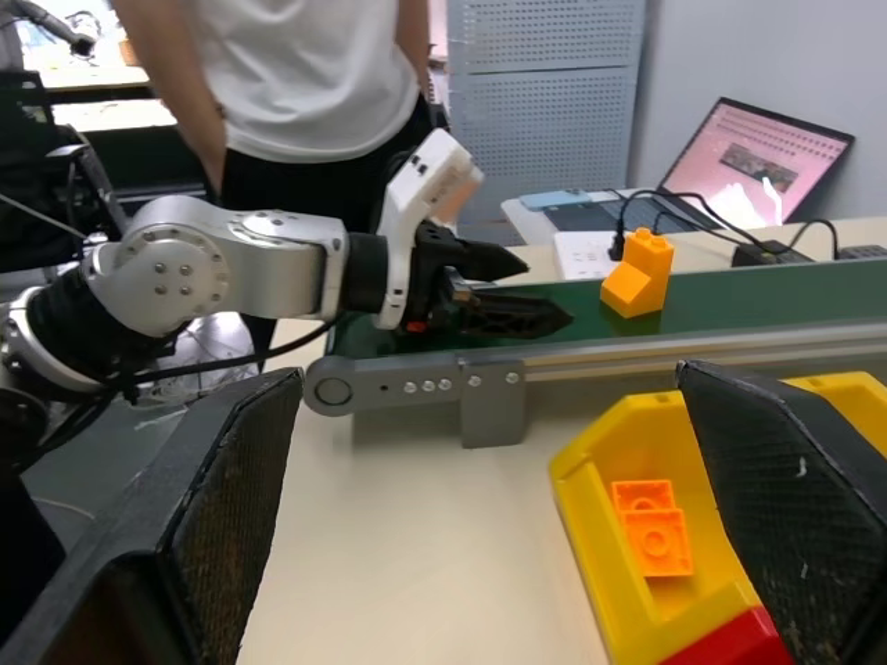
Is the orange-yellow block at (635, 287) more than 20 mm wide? Yes.
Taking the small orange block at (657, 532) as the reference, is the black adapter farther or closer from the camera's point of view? farther
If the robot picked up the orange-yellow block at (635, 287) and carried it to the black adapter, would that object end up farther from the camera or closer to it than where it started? farther
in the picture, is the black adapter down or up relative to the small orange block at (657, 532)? up
